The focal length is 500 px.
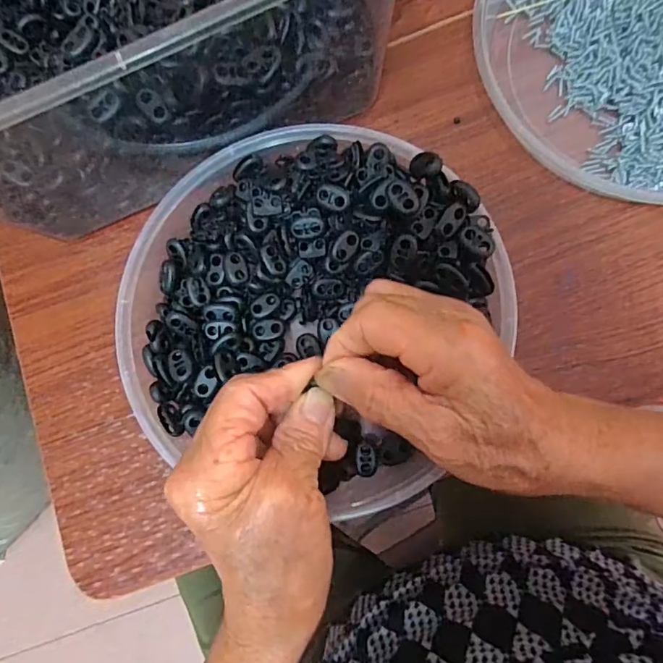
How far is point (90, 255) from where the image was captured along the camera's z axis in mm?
359

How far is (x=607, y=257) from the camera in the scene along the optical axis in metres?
0.31

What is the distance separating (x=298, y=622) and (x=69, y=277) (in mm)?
281

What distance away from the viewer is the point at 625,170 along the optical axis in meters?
0.32

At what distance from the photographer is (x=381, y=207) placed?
28.6 cm

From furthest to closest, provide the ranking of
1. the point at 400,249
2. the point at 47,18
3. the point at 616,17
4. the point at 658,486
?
the point at 47,18, the point at 616,17, the point at 400,249, the point at 658,486

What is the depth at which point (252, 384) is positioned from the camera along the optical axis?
0.21 metres

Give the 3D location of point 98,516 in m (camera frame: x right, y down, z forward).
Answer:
(-0.150, 0.120, 0.323)

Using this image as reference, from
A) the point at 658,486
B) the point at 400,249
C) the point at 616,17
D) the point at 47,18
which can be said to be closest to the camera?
the point at 658,486

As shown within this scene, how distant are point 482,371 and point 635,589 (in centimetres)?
24.3

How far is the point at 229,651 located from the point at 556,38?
0.41 metres

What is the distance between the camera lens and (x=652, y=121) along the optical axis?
0.31 metres

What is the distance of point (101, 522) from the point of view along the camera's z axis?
322 mm

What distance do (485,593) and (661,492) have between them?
0.493 ft

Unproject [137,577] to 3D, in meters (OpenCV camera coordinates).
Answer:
(-0.122, 0.155, 0.314)

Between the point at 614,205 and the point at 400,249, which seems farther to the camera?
the point at 614,205

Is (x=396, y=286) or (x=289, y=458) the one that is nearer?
(x=289, y=458)

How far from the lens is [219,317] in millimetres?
311

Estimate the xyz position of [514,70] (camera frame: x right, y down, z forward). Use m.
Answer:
(0.126, -0.180, 0.344)

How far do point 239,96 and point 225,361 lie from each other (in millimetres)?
150

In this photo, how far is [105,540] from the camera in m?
0.32

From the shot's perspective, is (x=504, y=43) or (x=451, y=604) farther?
(x=504, y=43)

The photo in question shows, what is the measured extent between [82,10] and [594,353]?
419mm
